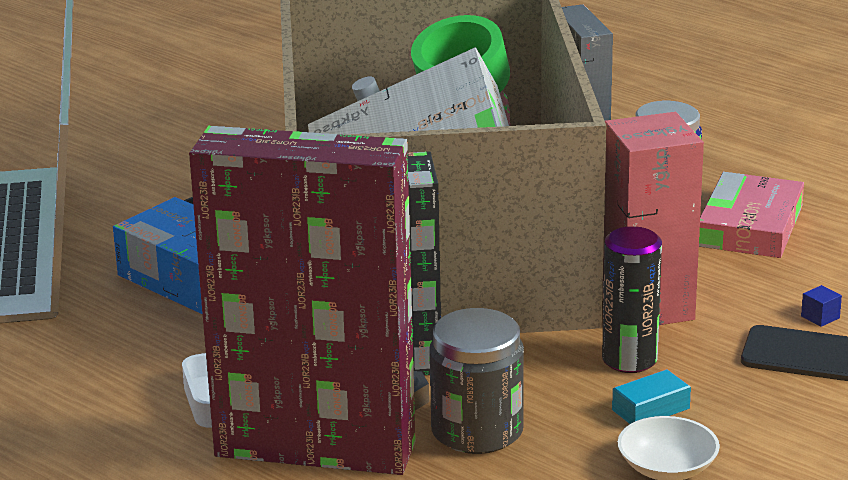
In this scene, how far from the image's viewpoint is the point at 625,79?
8.319 ft

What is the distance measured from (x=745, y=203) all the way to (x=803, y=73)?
1.441 ft

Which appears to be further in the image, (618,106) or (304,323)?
(618,106)

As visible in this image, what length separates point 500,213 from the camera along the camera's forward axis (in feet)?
6.312

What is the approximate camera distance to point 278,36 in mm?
2687

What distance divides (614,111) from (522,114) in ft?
0.612

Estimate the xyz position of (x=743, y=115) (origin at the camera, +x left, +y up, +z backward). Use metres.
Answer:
(-0.385, 0.150, -2.432)

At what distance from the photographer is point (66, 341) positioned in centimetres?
199.1

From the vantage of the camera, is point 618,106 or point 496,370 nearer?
point 496,370

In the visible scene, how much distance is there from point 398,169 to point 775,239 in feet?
1.957

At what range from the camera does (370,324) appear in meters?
1.707

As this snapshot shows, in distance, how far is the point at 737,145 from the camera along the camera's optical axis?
2.358m

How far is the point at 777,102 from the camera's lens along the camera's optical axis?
8.083 feet

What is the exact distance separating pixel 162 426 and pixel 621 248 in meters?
0.453

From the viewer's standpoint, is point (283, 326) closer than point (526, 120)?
Yes

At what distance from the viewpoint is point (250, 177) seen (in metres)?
1.664

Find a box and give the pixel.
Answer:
(751,214)

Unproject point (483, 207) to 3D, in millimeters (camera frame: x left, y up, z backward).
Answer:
(-57, 31, -1919)
